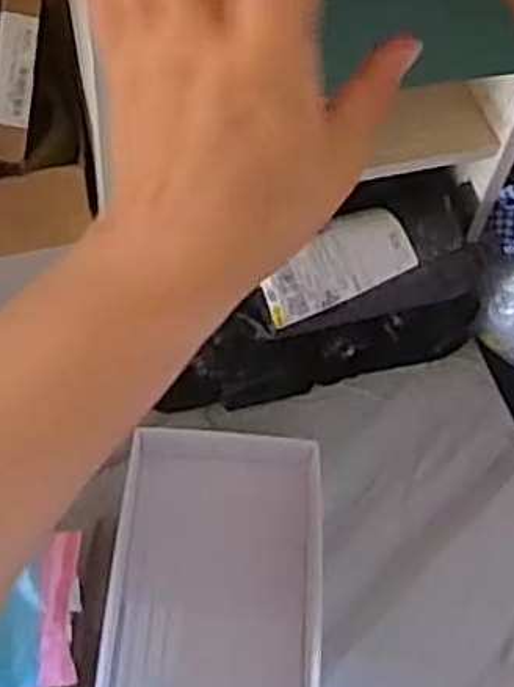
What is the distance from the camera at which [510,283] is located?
2.584 feet

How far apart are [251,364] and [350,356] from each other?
0.306 ft

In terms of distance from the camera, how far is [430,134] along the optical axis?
72.1 centimetres

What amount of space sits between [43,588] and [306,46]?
18.87 inches

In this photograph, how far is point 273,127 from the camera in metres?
0.263

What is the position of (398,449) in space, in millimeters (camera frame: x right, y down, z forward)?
(123, 88, 830)

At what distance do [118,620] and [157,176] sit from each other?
54.4cm

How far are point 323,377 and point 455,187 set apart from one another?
7.92 inches

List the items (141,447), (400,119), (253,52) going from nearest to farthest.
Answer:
(253,52), (400,119), (141,447)

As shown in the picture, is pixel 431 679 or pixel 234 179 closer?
pixel 234 179

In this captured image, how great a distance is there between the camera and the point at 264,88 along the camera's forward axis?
0.257 m

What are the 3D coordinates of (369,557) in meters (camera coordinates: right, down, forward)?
(0.090, 0.167, 0.784)

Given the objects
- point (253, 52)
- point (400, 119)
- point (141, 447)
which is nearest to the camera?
point (253, 52)

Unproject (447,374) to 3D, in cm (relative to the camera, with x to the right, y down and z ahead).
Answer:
(17.5, 2.5, 86.5)

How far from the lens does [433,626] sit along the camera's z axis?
773 mm

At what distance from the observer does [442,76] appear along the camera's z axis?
0.708 metres

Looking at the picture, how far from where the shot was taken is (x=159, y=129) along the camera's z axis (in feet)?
0.900

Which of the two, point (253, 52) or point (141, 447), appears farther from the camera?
point (141, 447)

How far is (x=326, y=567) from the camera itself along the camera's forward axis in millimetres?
776

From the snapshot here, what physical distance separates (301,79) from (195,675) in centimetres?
58.8

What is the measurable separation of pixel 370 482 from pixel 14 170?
15.79 inches

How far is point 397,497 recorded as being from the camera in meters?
0.809

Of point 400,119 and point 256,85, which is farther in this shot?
point 400,119
